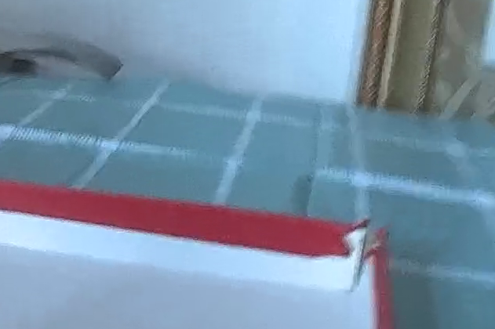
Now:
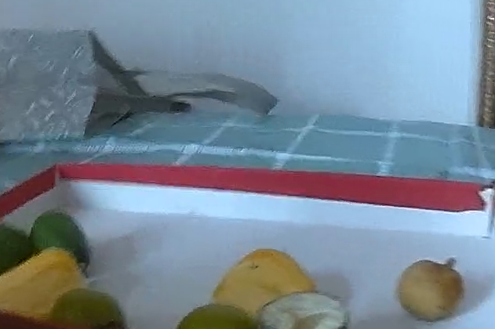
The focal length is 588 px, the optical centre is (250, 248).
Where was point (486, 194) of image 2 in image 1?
[353, 239]
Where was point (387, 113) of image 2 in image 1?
[251, 80]
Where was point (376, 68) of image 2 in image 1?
[245, 27]
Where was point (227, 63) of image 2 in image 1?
[77, 15]
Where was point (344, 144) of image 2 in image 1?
[189, 127]
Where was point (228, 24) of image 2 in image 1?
out of view
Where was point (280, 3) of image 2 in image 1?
out of view
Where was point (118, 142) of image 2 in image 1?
out of view
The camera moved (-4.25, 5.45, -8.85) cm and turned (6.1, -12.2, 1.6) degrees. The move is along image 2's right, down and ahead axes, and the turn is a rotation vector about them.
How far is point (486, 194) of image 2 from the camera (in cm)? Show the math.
In image 1: (353, 239)
Lens distortion: too large to triangulate
Depth by eye ≈ 34.1 cm
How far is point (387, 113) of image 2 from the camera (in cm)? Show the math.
In image 1: (251, 80)
Lens distortion: too large to triangulate
Depth by eye ≈ 81.5 cm
